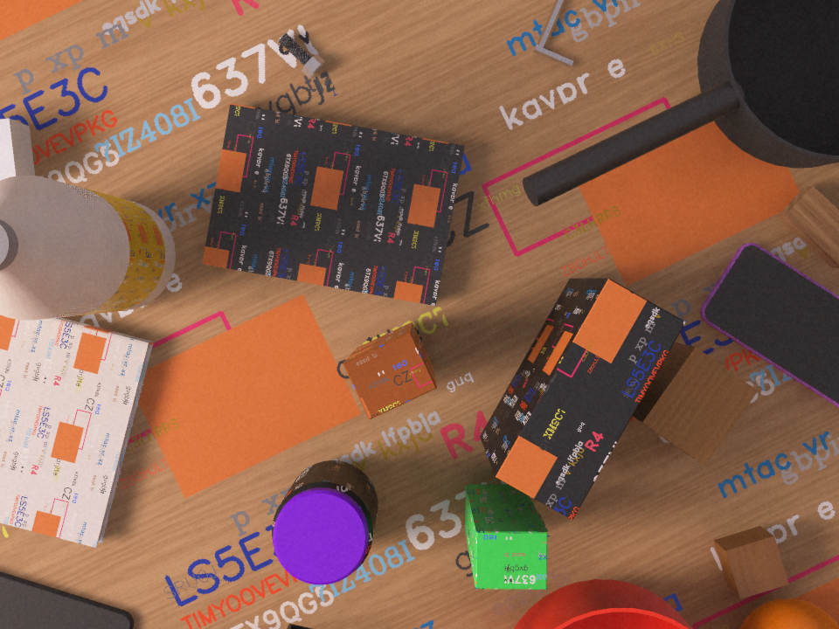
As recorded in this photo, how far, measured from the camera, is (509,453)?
0.779 meters

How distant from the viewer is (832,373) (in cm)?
97.2

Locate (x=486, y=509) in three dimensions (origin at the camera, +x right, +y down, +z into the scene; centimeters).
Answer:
(4.7, 13.9, 87.3)

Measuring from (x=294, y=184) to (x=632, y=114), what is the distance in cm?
27.3

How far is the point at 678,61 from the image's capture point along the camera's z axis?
3.194ft

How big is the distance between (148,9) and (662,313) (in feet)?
1.578

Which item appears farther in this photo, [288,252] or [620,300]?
[288,252]

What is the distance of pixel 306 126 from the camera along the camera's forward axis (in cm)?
95.2

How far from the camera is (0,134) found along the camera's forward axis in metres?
0.927

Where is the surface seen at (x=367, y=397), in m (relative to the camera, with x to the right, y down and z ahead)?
(-0.034, 0.054, 0.797)

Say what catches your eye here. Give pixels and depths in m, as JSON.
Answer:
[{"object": "block", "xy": [693, 402], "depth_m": 0.894}, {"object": "box", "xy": [577, 390], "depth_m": 0.778}]

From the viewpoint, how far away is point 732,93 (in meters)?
0.880

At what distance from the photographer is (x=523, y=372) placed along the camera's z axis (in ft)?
3.053

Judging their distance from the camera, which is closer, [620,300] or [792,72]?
[620,300]

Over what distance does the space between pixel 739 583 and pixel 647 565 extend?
0.075 m

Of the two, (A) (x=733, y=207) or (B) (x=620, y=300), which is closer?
(B) (x=620, y=300)

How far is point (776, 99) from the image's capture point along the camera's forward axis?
97.0 cm

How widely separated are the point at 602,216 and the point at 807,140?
0.171m
